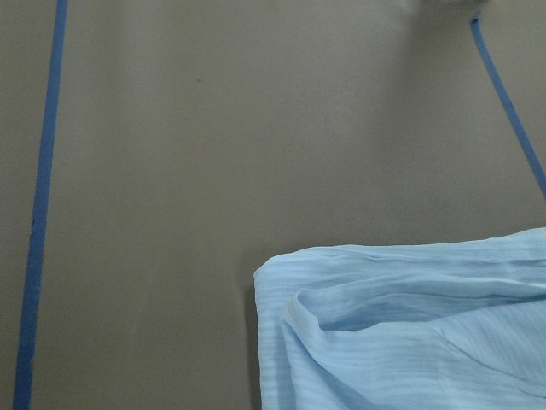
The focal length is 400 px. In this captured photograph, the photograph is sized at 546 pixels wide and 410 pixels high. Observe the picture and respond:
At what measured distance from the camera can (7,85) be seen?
0.33 m

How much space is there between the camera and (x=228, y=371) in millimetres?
254

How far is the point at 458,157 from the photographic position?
33.6 centimetres

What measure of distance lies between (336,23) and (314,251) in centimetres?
23.9

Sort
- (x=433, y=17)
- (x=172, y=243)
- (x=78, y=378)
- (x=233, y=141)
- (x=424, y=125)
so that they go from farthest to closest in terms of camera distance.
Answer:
(x=433, y=17), (x=424, y=125), (x=233, y=141), (x=172, y=243), (x=78, y=378)

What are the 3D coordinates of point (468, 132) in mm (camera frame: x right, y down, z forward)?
(171, -65, 347)

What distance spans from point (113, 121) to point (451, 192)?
0.28 meters

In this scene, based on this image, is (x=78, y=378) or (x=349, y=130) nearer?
(x=78, y=378)

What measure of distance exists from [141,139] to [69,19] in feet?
0.49

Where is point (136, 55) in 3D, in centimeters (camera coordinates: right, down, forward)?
(-12.2, -13.5, 35.2)

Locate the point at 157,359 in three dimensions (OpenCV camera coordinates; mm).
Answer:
(-74, 97, 253)

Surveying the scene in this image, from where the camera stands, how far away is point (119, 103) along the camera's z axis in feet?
1.08

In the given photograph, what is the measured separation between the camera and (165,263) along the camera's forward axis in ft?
0.91

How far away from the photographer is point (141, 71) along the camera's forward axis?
34.5 cm

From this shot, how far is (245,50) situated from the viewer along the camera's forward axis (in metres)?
0.36

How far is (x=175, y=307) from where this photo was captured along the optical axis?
267 millimetres

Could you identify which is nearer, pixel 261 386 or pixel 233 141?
pixel 261 386

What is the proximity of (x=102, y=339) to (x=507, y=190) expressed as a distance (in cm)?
32.7

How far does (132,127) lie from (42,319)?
0.510ft

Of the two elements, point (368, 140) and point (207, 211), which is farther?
point (368, 140)

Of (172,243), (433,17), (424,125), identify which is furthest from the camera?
(433,17)

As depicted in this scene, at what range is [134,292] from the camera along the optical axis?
0.27 m

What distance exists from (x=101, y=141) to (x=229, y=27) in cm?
16.3
